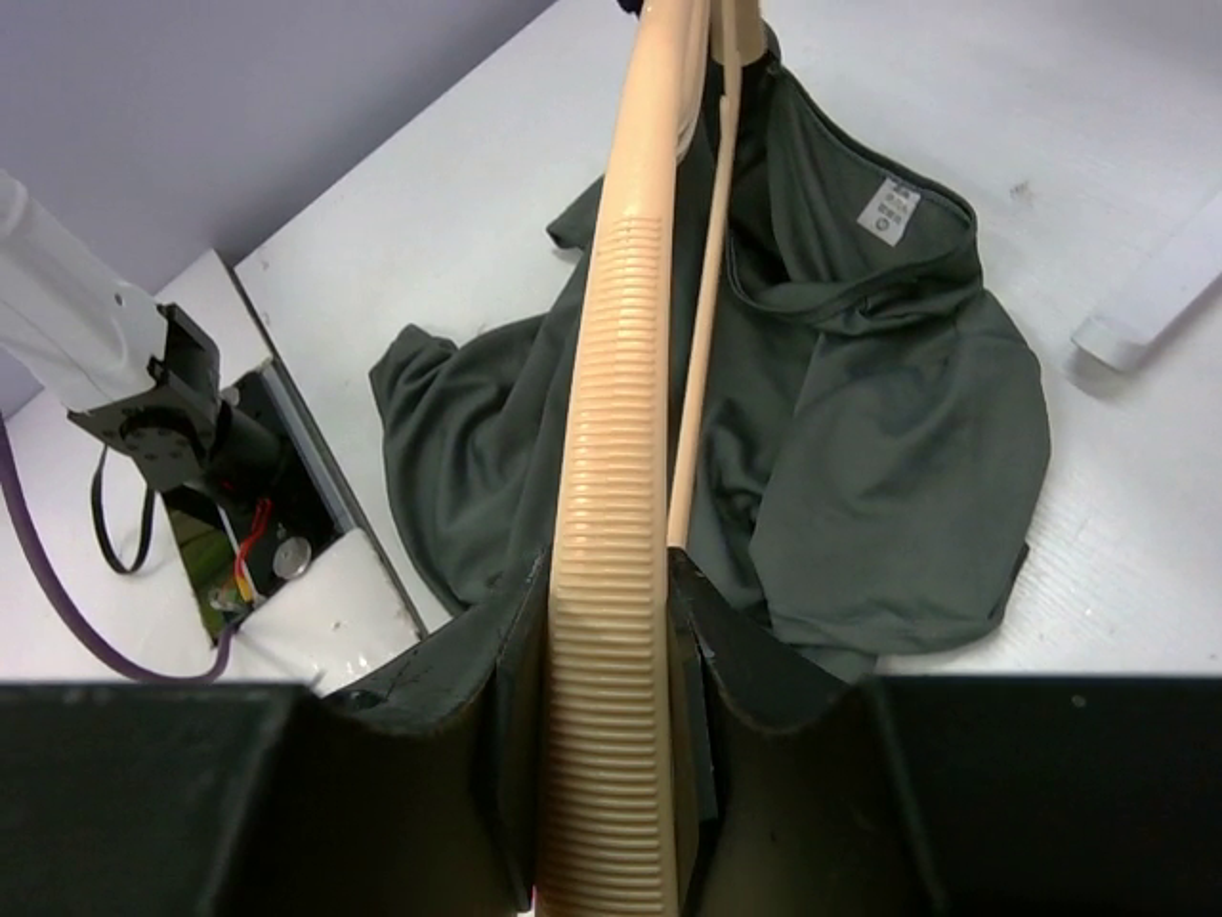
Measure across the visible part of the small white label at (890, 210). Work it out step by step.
Physical size ≈ 3.1 cm
Edge pixels: (875, 235), (906, 185)
Size in pixels = sqrt((906 - 875)^2 + (235 - 185)^2) = 59 px
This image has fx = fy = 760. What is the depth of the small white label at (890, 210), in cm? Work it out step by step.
Depth = focal length * physical size / size in pixels = 760 * 3.1 / 59 = 39.9 cm
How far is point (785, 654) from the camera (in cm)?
8.9
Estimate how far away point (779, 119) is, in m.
0.408
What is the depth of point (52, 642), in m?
0.560
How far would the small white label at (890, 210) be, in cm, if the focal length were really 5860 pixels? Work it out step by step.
Depth = focal length * physical size / size in pixels = 5860 * 3.1 / 59 = 307.9 cm
